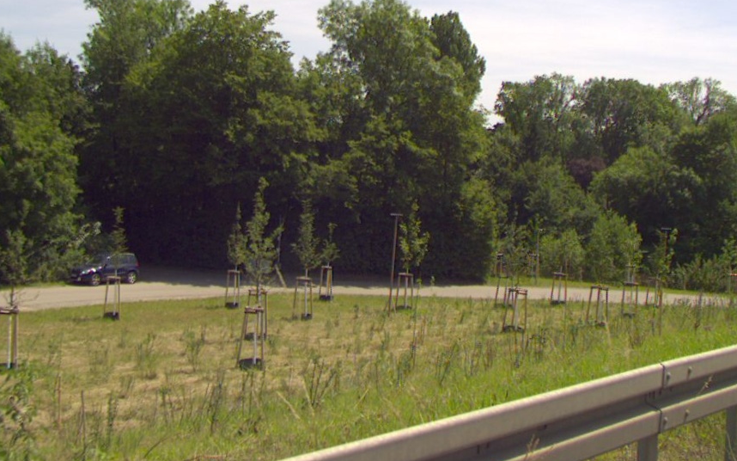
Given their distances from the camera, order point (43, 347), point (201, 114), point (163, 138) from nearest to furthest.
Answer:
point (43, 347) → point (201, 114) → point (163, 138)

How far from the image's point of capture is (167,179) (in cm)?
5555

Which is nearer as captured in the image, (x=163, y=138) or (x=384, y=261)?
(x=163, y=138)

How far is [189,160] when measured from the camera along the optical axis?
179 ft

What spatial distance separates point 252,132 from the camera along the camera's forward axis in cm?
5681

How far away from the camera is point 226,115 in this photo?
55.1m

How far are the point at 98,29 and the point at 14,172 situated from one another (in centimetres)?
2223

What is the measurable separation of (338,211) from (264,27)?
1273cm

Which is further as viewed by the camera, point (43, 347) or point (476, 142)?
point (476, 142)

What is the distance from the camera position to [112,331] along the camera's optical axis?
34303 millimetres

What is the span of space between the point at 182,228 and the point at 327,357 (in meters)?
33.4

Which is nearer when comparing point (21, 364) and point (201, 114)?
point (21, 364)

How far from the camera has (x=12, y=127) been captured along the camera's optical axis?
45.8 m

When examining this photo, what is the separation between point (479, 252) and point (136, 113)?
25970 millimetres

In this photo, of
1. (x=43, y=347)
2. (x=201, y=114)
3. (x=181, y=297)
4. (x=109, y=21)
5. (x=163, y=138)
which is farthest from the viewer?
(x=109, y=21)

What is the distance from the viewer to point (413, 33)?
60290 mm

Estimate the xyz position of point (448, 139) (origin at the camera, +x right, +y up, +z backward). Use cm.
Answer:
(552, 611, -6016)

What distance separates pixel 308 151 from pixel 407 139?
678 centimetres

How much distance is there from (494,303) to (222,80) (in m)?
21.0

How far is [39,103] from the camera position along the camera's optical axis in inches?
1994

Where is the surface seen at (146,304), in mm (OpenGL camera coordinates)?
(-10786, -3481, -40597)

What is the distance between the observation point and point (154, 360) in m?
22.9

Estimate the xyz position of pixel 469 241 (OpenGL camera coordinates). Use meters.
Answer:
(7.04, -0.72, -61.68)
